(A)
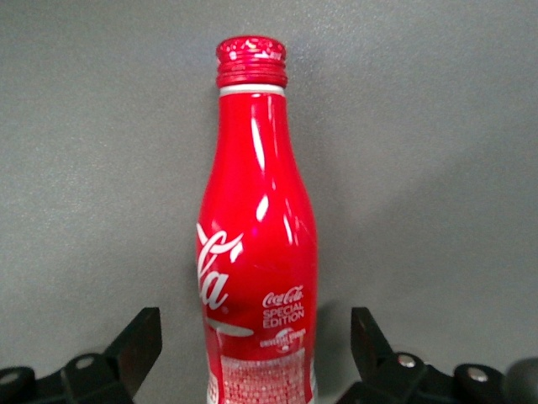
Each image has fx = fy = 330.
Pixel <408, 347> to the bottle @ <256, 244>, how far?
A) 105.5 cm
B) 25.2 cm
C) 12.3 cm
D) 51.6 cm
C
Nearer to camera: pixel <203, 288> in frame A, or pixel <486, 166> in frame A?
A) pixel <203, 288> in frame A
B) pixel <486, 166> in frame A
A
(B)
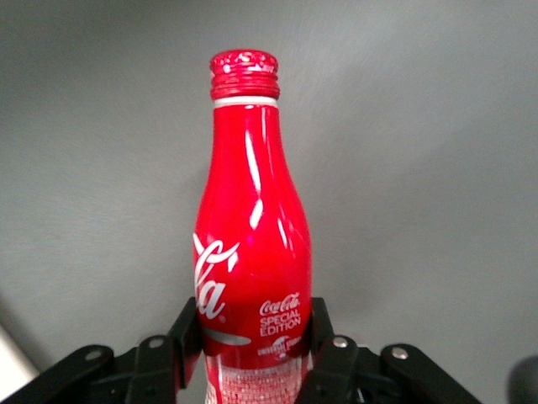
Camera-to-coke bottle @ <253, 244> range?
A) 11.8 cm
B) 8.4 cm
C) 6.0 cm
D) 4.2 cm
A
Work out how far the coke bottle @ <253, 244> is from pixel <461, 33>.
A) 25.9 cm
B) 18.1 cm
A
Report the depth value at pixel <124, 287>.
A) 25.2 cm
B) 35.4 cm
A
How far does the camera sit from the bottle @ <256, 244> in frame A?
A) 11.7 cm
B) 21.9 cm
A
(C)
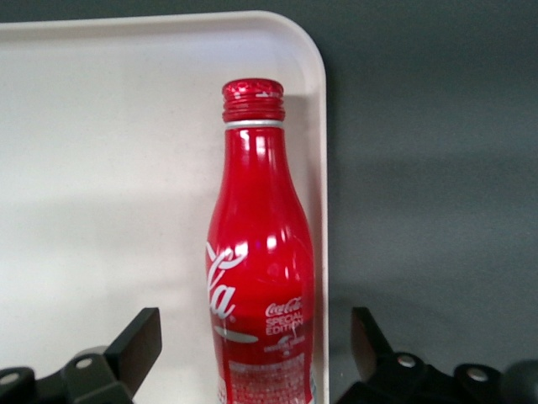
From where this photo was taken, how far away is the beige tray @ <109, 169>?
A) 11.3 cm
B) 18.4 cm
B
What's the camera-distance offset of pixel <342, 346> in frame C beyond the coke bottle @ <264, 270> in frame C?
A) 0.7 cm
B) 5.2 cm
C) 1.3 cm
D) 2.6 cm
B
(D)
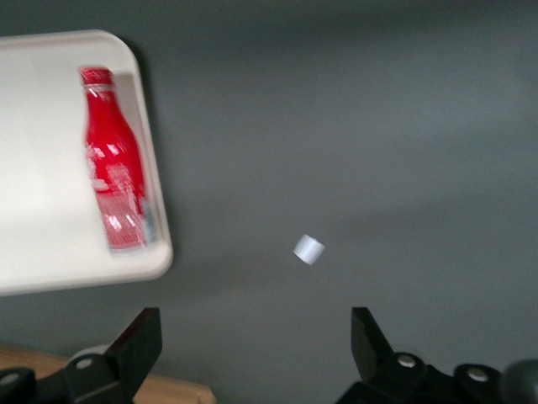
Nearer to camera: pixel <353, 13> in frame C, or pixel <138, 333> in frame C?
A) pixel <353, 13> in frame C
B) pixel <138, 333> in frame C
B
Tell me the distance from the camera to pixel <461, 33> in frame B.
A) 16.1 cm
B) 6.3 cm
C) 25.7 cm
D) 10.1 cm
C
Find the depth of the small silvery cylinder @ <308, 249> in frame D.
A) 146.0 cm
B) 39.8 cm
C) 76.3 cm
B
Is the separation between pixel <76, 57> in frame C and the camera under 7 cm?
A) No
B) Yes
A
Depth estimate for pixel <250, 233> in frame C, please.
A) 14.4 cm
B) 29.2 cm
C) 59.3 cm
A
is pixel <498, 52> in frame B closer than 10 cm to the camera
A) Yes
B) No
B
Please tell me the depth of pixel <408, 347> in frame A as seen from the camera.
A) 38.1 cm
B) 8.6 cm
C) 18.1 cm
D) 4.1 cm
C
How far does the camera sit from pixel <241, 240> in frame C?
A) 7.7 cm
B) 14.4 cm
B
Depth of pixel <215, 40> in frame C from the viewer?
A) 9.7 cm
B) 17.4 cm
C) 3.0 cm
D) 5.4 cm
B
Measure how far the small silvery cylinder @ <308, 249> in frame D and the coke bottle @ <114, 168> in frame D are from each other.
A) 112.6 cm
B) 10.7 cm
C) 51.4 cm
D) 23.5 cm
D
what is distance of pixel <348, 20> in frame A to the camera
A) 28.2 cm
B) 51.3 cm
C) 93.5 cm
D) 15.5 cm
D
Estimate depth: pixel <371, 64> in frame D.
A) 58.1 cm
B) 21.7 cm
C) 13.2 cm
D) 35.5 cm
D
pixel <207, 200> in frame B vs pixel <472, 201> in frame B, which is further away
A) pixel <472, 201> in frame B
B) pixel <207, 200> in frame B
A
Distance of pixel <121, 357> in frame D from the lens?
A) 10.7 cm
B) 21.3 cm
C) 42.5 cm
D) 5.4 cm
A
